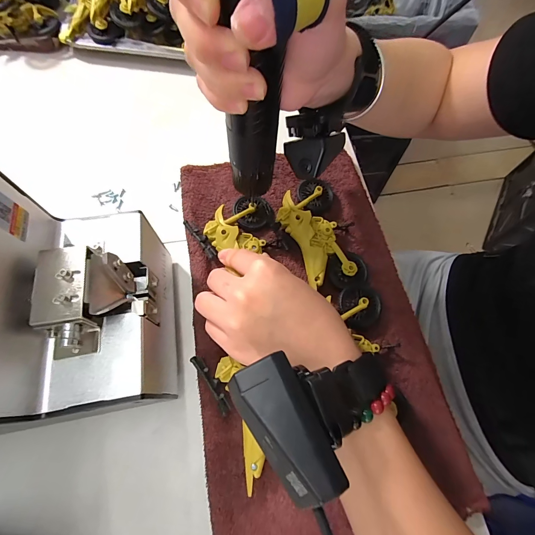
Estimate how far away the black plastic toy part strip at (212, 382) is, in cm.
23.0
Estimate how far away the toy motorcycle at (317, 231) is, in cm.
28.5
